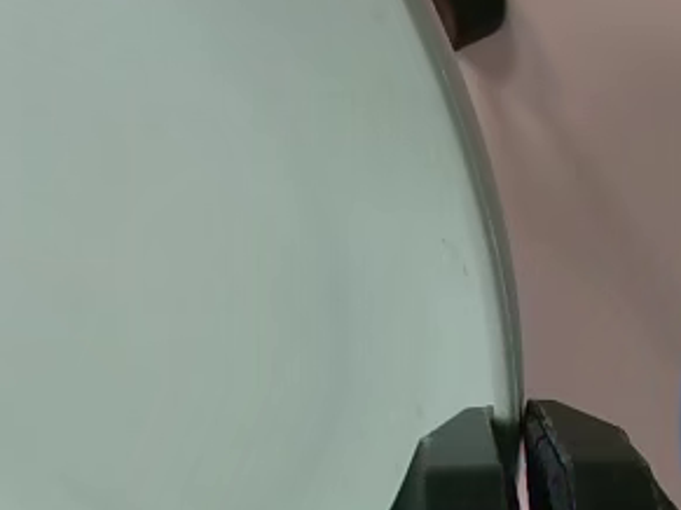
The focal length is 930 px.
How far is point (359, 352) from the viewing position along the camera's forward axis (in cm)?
12.4

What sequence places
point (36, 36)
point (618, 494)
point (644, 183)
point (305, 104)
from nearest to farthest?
point (618, 494)
point (305, 104)
point (36, 36)
point (644, 183)

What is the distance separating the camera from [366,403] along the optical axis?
12.5 cm

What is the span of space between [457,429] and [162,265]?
75 mm

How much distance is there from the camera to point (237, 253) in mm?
136

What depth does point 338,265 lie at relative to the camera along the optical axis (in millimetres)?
122

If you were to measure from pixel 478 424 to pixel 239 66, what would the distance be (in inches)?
2.35

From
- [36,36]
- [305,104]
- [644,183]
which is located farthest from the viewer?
[644,183]

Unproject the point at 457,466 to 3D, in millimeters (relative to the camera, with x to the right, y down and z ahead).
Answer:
(10, 19, 80)

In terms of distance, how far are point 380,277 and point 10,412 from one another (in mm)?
111

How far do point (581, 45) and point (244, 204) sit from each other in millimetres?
159

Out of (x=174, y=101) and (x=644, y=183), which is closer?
(x=174, y=101)

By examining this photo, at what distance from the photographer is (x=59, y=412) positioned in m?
0.185

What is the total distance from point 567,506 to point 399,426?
1.88 inches

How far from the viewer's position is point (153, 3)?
0.131 m

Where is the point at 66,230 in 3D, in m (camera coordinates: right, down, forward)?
(-0.047, -0.004, 0.165)

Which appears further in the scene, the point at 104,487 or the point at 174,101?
the point at 104,487

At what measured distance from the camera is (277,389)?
5.46 inches

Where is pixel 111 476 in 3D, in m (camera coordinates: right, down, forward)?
(-0.044, 0.043, 0.179)

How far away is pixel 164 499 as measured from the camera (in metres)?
0.169

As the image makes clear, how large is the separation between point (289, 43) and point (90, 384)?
89 millimetres

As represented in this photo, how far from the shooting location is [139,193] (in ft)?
0.482
